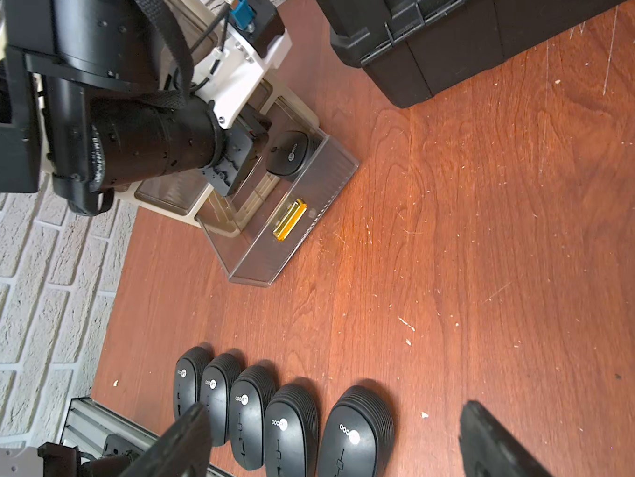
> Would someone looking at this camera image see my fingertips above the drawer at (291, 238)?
no
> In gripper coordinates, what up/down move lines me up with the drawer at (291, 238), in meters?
0.075 meters down
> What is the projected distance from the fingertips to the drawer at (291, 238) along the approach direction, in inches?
10.8 inches
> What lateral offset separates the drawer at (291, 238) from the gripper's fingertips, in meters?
0.059 meters to the left
